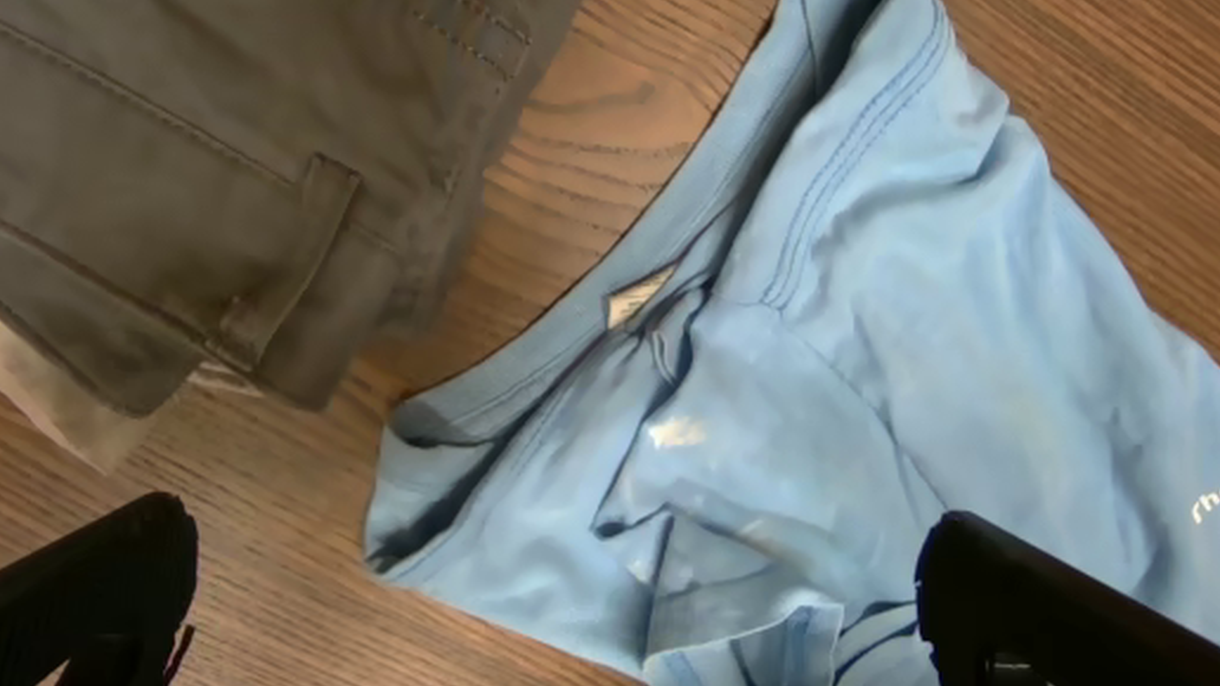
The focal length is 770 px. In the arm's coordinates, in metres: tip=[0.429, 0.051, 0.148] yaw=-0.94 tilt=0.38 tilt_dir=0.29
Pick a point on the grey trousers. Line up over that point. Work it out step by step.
Grey trousers: pixel (178, 50)
Spot straight below the gripper: (498, 322)
Gap right in the picture ≈ -0.067 m
Gap up in the picture ≈ 0.070 m
Picture right, in the arm's axes = (cos(yaw), sin(yaw)) = (cos(-0.94), sin(-0.94)) = (0.590, -0.808)
Picture up, in the arm's axes = (-sin(yaw), cos(yaw)) = (0.808, 0.590)
Move = gap right × picture right + gap up × picture up = -0.067 × (0.590, -0.808) + 0.070 × (0.808, 0.590) = (0.017, 0.095) m
New position = tip + move = (0.429, 0.051) + (0.017, 0.095) = (0.446, 0.146) m
Length of the move = √(0.017² + 0.095²) = 0.097 m
Already lined up (within 0.02 m)? 0.097 ≥ 0.02, so no
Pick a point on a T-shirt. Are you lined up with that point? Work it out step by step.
T-shirt: pixel (883, 358)
Spot straight below the gripper: (498, 322)
Gap right in the picture ≈ 0.124 m
Gap up in the picture ≈ -0.011 m
Picture right, in the arm's axes = (cos(yaw), sin(yaw)) = (cos(-0.94), sin(-0.94)) = (0.590, -0.808)
Picture up, in the arm's axes = (-sin(yaw), cos(yaw)) = (0.808, 0.590)
Move = gap right × picture right + gap up × picture up = 0.124 × (0.590, -0.808) + (-0.011) × (0.808, 0.590) = (0.064, -0.107) m
New position = tip + move = (0.429, 0.051) + (0.064, -0.107) = (0.493, -0.056) m
Length of the move = √(0.064² + (-0.107)²) = 0.125 m
Lined up (within 0.02 m)? 0.125 ≥ 0.02, so no
